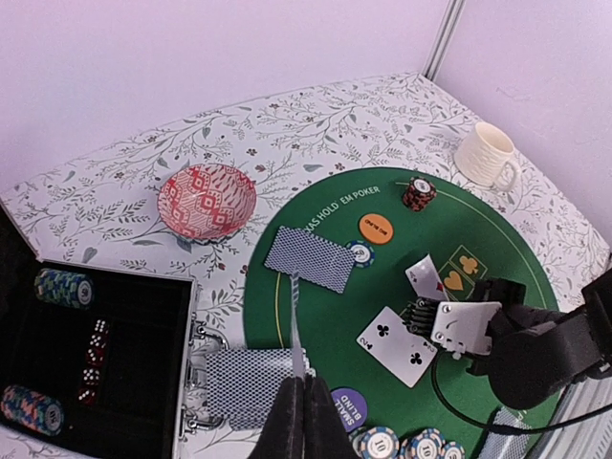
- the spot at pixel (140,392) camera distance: 0.27 m
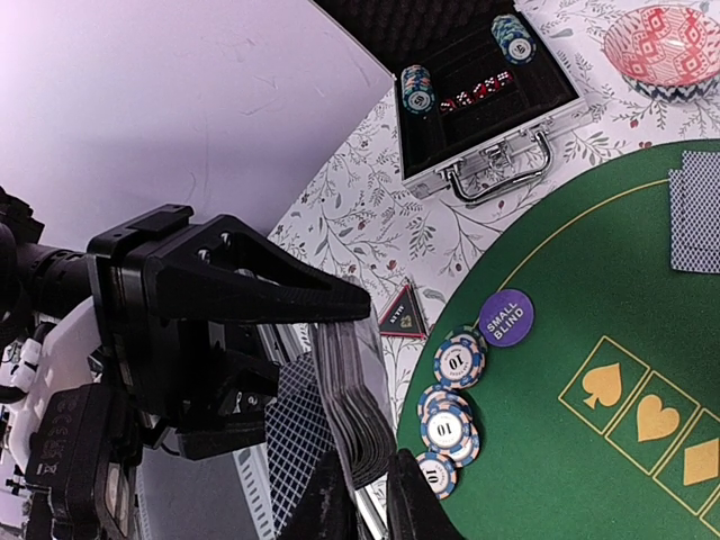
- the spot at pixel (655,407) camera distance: 0.18 m
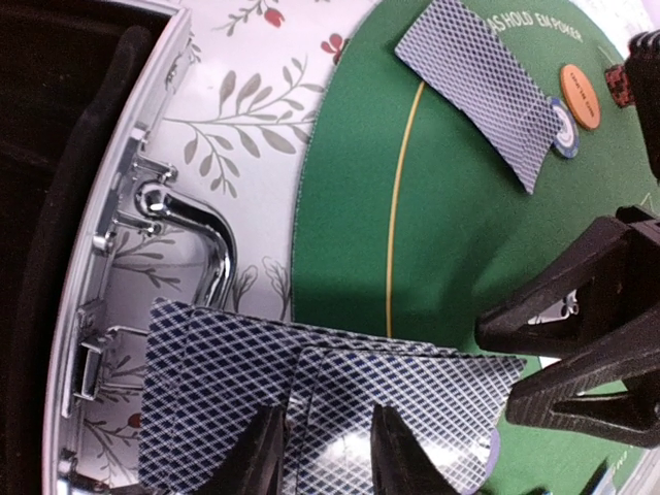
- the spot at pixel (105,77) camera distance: 0.07 m
